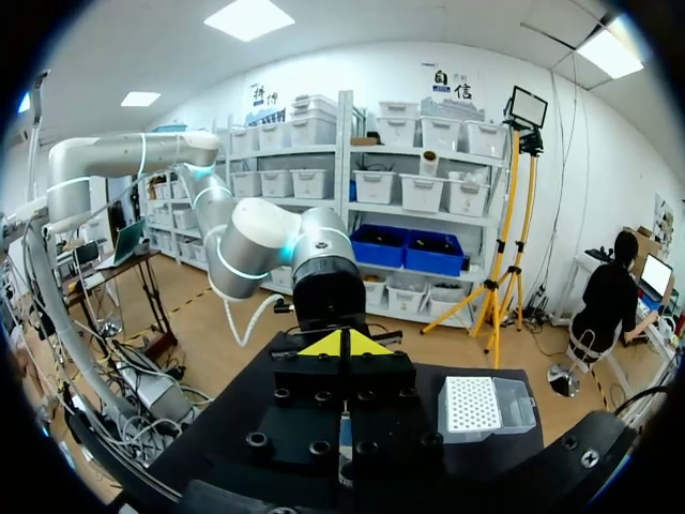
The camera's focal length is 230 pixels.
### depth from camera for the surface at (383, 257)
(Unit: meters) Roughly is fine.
1.58 meters

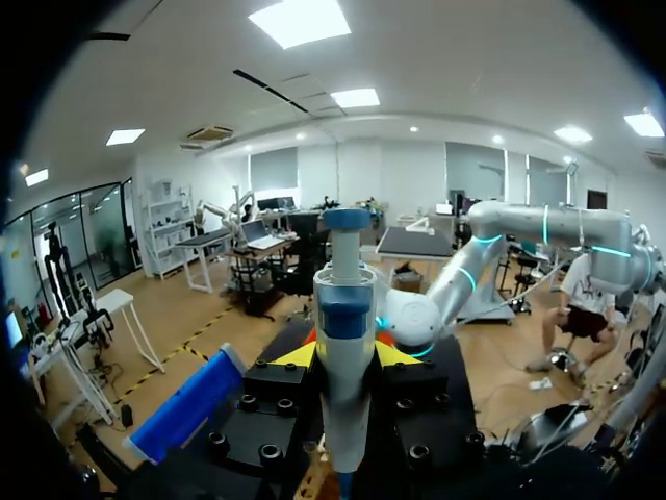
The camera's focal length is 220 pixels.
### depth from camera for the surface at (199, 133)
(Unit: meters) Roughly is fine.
2.78 meters

